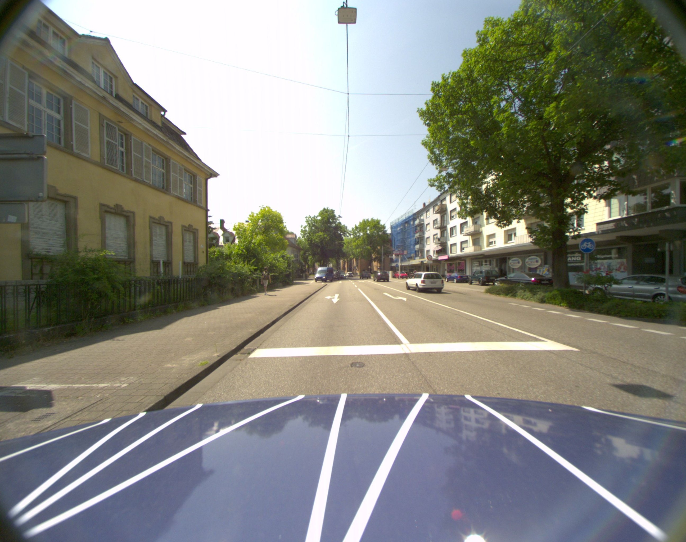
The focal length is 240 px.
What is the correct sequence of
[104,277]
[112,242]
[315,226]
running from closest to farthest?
1. [104,277]
2. [112,242]
3. [315,226]

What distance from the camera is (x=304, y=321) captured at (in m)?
8.28

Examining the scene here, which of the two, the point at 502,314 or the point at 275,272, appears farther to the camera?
the point at 275,272

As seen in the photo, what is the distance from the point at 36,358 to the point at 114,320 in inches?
86.9

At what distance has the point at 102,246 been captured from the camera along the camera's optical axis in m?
10.2

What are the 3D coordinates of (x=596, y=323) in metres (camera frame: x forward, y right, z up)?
(8.06, 8.44, -1.67)

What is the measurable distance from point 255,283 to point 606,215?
23.2m

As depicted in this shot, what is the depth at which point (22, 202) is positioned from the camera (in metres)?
3.96

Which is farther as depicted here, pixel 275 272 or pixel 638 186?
pixel 275 272

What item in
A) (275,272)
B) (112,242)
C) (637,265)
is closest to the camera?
(112,242)

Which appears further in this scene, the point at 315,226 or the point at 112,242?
the point at 315,226

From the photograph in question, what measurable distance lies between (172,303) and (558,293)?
16.3 metres

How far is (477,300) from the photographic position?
567 inches

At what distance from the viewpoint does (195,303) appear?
1020 centimetres

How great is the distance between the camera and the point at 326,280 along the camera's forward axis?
38545 millimetres

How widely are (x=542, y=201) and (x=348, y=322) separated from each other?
45.1 ft

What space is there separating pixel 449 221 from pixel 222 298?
39339mm

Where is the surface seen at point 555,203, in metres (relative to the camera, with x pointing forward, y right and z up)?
(11.05, 9.69, 3.24)

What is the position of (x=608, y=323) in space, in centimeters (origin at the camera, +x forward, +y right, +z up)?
(816, 895, -169)

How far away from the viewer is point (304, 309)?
11.1 m

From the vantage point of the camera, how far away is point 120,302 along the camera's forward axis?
648 centimetres

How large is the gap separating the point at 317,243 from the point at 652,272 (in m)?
46.6

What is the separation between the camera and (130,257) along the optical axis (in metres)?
11.4
